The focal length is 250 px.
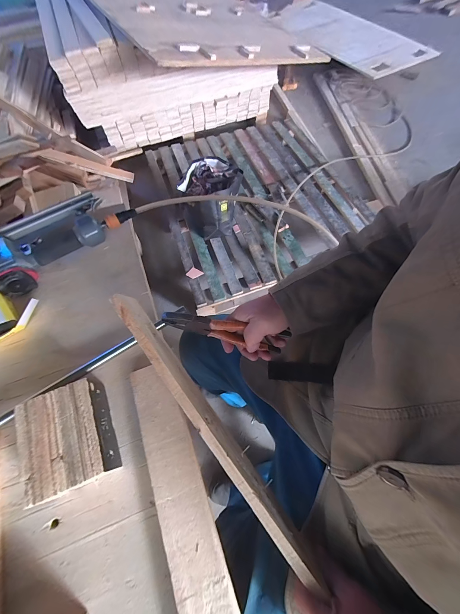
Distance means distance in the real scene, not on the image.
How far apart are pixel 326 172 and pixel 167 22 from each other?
1.051m

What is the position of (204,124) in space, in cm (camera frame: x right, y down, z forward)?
(-15.2, -108.2, 150.2)

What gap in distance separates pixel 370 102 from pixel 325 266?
2100 mm

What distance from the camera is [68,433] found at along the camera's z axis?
0.311 meters

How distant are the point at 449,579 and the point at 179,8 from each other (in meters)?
2.097

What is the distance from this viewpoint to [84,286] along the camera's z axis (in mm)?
469

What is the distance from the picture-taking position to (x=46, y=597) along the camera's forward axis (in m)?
0.294

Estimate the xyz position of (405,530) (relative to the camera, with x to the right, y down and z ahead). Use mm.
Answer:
(143, 183, 206)

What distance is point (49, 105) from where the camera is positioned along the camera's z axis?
149.8cm

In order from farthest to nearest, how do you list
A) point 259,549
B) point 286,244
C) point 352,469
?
point 286,244 > point 259,549 > point 352,469

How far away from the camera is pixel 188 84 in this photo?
1.294 m

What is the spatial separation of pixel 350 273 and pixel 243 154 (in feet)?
4.662

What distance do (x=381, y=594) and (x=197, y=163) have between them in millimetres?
1316

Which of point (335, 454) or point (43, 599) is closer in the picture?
point (335, 454)

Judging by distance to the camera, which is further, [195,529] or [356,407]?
[195,529]

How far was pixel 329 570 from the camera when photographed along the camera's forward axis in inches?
12.52

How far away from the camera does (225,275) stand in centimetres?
110.8

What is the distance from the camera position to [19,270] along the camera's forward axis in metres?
0.427

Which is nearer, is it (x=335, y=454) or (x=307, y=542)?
(x=335, y=454)

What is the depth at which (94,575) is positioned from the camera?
29.8 centimetres

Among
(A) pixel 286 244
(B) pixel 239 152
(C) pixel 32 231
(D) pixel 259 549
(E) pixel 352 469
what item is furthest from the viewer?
(B) pixel 239 152

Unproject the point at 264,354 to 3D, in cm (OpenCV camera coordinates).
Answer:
(5.7, 7.8, 41.9)

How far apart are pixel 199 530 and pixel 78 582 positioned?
15.1 centimetres
